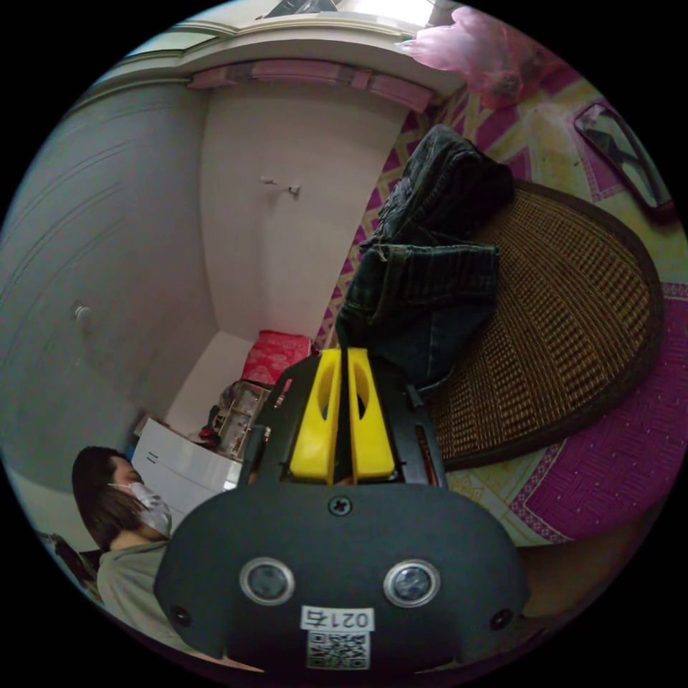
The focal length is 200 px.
What's the distance to point [284, 299] from the camera position in cm? Tell me briefly. 308 cm.
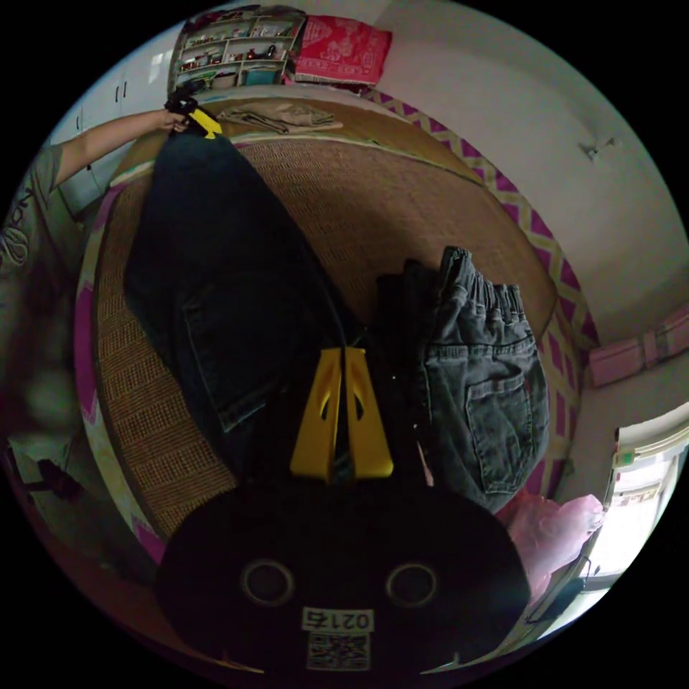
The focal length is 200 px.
What's the distance to point [446, 234] from the camera position in cm? Tell me briefly. 58 cm.
